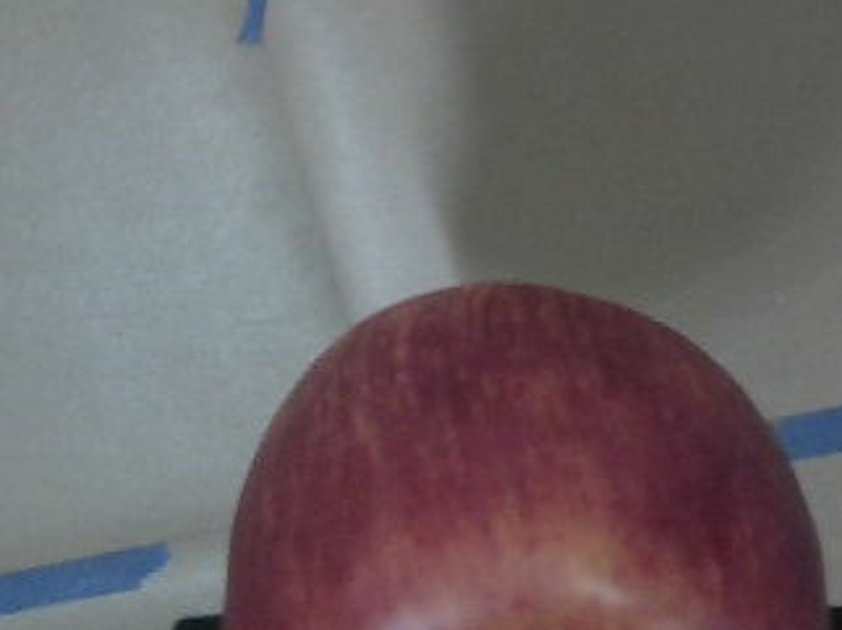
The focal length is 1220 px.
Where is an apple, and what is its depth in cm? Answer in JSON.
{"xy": [526, 618], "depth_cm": 11.8}
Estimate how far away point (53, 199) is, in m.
0.23
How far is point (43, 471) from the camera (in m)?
0.25
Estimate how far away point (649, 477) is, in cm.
12.6
